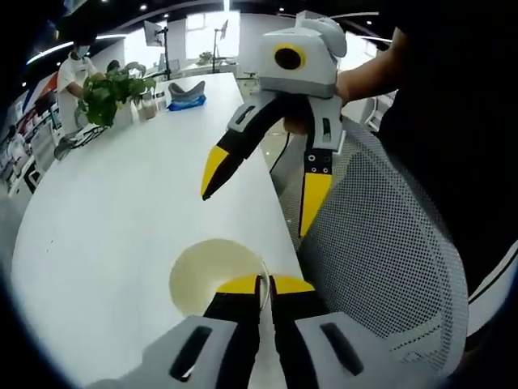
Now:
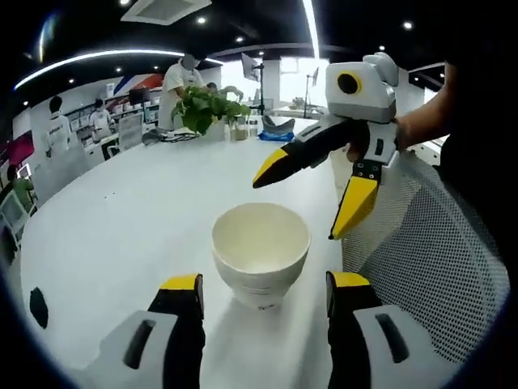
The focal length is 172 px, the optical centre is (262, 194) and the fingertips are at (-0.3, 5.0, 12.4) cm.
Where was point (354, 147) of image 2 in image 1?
[289, 118]
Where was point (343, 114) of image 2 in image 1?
[277, 88]
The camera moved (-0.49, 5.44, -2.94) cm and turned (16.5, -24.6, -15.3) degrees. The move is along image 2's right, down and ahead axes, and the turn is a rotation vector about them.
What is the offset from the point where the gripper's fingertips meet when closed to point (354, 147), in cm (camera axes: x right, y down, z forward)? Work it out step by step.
Match in image 1: (289, 118)
Lens distortion: too large to triangulate
Estimated depth: about 18.6 cm
Right of the camera: about 11.5 cm
Down from the camera: about -5.8 cm
From the fingertips = (right, down, depth) - fingertips = (11.5, -5.8, 18.6) - (-0.3, 5.0, 12.4) = (11.8, -10.8, 6.2) cm
Between the fingers? no
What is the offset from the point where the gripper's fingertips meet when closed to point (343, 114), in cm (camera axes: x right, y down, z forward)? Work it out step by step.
Match in image 1: (277, 88)
Lens distortion: too large to triangulate
Estimated depth: about 16.6 cm
Right of the camera: about 9.3 cm
Down from the camera: about -9.1 cm
From the fingertips = (right, down, depth) - fingertips = (9.3, -9.1, 16.6) - (-0.3, 5.0, 12.4) = (9.6, -14.1, 4.2) cm
Between the fingers? no
